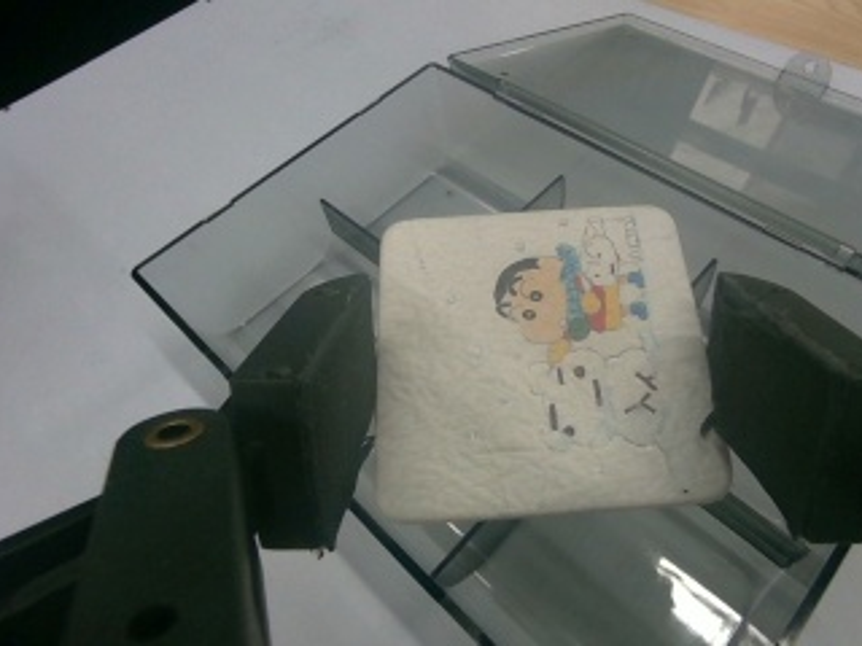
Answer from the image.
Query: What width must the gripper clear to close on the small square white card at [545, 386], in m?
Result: 0.052m
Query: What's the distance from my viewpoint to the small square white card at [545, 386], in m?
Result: 0.090m
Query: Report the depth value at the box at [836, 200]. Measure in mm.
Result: 213mm
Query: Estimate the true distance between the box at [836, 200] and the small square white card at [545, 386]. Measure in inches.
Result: 7.0in
